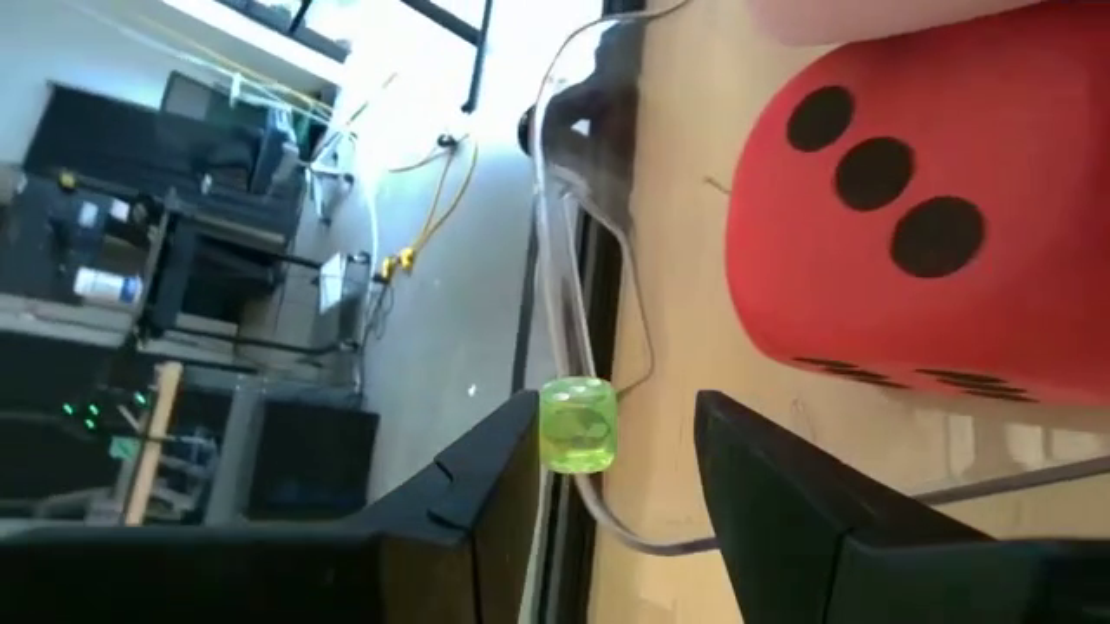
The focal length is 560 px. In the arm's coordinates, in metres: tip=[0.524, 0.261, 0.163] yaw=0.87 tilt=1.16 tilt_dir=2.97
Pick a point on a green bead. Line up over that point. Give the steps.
Green bead: pixel (578, 425)
Going straight down, the gripper lands at: (612, 414)
Offset right in the image ~ -0.004 m
Offset up in the image ~ -0.003 m
Image right, in the arm's axes = (cos(yaw), sin(yaw)) = (cos(0.87), sin(0.87)) = (0.645, 0.764)
Image up, in the arm's axes = (-sin(yaw), cos(yaw)) = (-0.764, 0.645)
Move = offset right * image right + offset up * image up = -0.004 * (0.645, 0.764) + (-0.003) * (-0.764, 0.645) = (0.000, -0.005) m
New position = tip + move = (0.524, 0.261) + (0.000, -0.005) = (0.524, 0.256) m
Distance to move = sqrt(0.000**2 + (-0.005)**2) = 0.005 m
Already lined up (within 0.02 m)? 0.005 < 0.02, so yes
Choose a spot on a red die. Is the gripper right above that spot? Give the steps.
Red die: pixel (946, 226)
Going straight down, the gripper lands at: (612, 414)
Offset right in the image ~ 0.057 m
Offset up in the image ~ 0.033 m
Image right, in the arm's axes = (cos(yaw), sin(yaw)) = (cos(0.87), sin(0.87)) = (0.645, 0.764)
Image up, in the arm's axes = (-sin(yaw), cos(yaw)) = (-0.764, 0.645)
Move = offset right * image right + offset up * image up = 0.057 * (0.645, 0.764) + 0.033 * (-0.764, 0.645) = (0.012, 0.065) m
New position = tip + move = (0.524, 0.261) + (0.012, 0.065) = (0.536, 0.326) m
Distance to move = sqrt(0.012**2 + 0.065**2) = 0.066 m
Lined up (within 0.02 m)? 0.066 >= 0.02, so no
